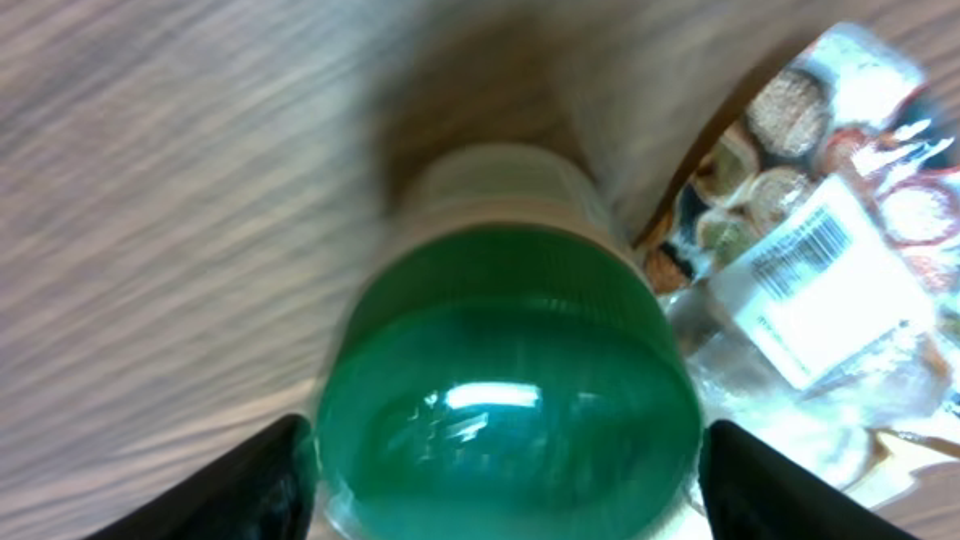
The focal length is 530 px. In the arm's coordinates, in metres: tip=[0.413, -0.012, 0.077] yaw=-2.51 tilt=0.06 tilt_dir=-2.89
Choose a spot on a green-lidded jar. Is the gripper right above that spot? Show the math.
Green-lidded jar: at (508, 417)
Where the gripper would land: (511, 444)
Error right in the image ~ -0.001 m
Error up in the image ~ 0.019 m
Image right, in the arm's axes = (cos(yaw), sin(yaw)) = (cos(-2.51), sin(-2.51)) = (-0.807, -0.590)
Image up, in the arm's axes = (-sin(yaw), cos(yaw)) = (0.590, -0.807)
Move = error right * image right + error up * image up = -0.001 * (-0.807, -0.590) + 0.019 * (0.590, -0.807) = (0.012, -0.015) m
New position = tip + move = (0.413, -0.012) + (0.012, -0.015) = (0.425, -0.027) m
Length of the move = sqrt(0.012**2 + (-0.015)**2) = 0.019 m
Lined up (within 0.02 m)? 0.019 < 0.02, so yes
